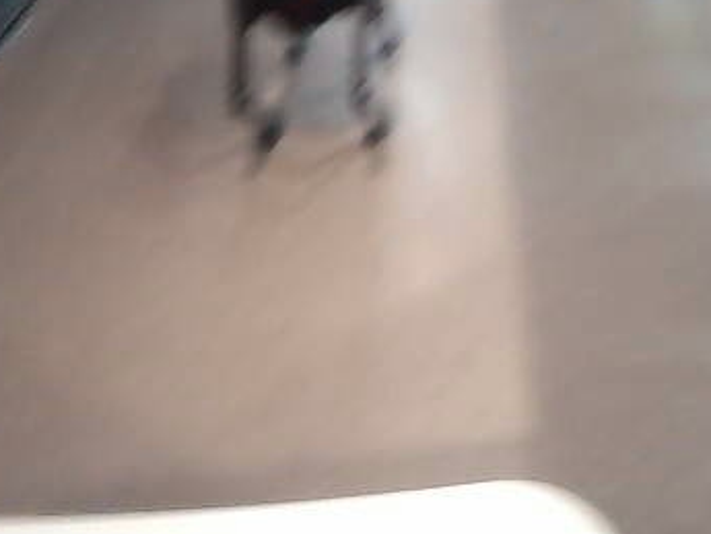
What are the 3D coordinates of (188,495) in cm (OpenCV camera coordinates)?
(-26.3, 36.0, 146.7)

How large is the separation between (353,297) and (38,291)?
66.5 centimetres

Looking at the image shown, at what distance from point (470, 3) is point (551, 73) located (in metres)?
0.530

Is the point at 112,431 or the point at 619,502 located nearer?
the point at 619,502

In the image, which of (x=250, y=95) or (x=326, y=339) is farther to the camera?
(x=250, y=95)

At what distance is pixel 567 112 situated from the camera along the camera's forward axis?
2.306 meters

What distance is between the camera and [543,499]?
483mm

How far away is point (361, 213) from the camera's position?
2050 millimetres

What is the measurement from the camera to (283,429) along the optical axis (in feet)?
5.119

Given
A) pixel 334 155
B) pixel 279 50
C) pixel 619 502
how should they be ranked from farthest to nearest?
pixel 279 50
pixel 334 155
pixel 619 502

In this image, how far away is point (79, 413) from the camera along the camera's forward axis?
1.631m

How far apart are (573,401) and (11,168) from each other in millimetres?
1545

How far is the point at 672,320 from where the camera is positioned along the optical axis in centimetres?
168.9

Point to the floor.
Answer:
(322, 312)

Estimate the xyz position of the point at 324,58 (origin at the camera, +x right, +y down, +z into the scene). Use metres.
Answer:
(-0.089, -0.598, 2.688)

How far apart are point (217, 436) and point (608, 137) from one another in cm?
119.0

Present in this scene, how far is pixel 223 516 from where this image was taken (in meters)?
0.490

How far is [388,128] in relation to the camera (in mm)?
2337
